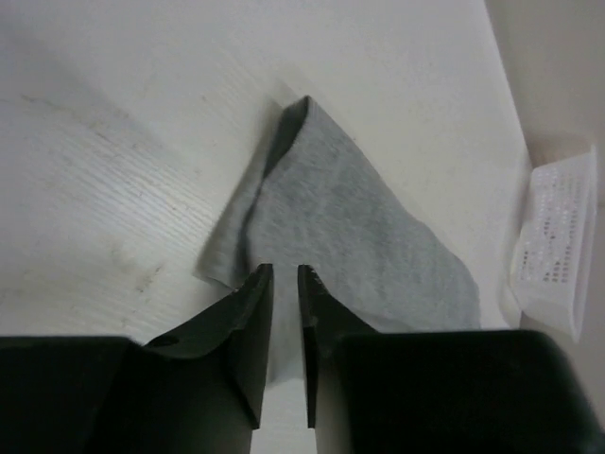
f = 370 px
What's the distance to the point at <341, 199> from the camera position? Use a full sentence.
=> From where the picture was taken, the point at <341, 199> is about 29.8 centimeters away.
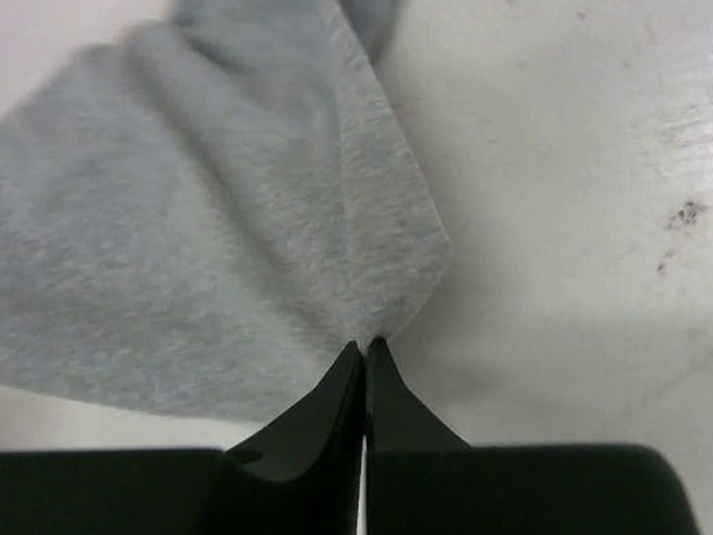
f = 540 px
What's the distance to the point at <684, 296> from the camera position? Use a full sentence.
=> From where the picture was taken, the point at <684, 296> is about 16.2 centimeters away.
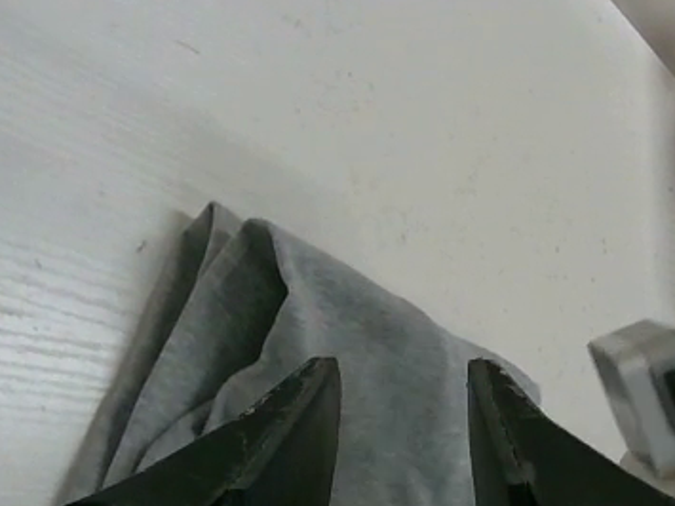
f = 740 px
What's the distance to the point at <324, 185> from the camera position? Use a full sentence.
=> From where the picture was taken, the point at <324, 185> is about 34.9 centimeters away.
